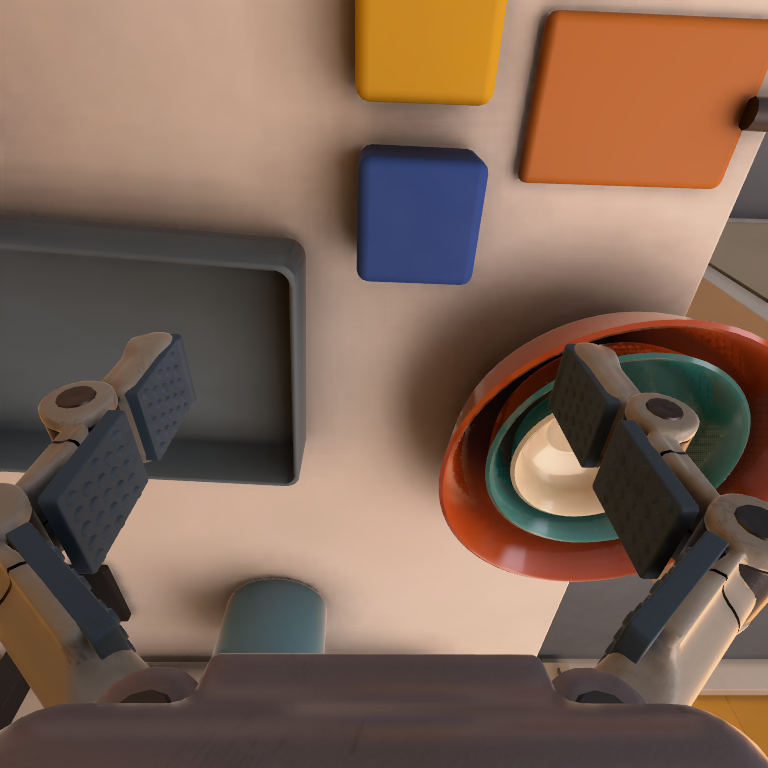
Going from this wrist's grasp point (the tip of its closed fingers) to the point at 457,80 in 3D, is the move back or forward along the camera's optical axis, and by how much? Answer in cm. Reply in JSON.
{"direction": "forward", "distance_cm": 2.6}

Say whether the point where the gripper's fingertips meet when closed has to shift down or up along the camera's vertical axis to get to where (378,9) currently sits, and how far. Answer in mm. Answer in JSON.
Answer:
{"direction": "up", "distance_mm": 117}

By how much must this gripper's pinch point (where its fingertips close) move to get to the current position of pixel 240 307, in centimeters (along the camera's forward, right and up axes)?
(10.2, -7.0, 3.5)

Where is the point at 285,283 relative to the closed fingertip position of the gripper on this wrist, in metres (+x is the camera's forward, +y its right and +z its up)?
(0.095, -0.046, 0.045)

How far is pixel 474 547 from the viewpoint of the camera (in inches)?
10.81

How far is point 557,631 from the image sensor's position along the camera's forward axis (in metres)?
2.066

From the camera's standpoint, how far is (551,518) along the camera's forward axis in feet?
0.928

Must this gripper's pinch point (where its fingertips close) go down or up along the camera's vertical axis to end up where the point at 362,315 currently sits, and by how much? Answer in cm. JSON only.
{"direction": "up", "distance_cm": 3.2}

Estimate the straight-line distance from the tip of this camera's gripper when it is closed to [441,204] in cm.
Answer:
8.3

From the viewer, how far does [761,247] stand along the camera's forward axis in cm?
88.0

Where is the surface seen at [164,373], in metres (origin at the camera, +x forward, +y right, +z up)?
(0.120, -0.055, 0.003)

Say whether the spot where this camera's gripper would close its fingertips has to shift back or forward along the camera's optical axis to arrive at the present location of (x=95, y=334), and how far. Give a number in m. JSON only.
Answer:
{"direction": "forward", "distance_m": 0.110}

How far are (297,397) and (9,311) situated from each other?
0.504ft

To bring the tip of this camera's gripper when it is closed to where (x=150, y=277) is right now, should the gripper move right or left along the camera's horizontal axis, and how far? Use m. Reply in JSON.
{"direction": "left", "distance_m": 0.111}

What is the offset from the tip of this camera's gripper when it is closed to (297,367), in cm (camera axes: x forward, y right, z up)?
(8.4, -3.8, 0.4)

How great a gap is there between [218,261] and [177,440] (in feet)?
0.451

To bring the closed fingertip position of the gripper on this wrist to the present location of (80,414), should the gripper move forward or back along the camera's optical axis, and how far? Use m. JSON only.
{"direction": "back", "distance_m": 0.040}

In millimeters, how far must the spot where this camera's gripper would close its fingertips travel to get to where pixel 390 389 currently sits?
138

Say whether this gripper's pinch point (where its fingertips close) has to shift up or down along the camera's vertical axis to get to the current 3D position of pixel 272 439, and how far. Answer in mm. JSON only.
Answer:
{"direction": "down", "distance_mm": 38}

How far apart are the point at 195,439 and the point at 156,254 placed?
130 mm
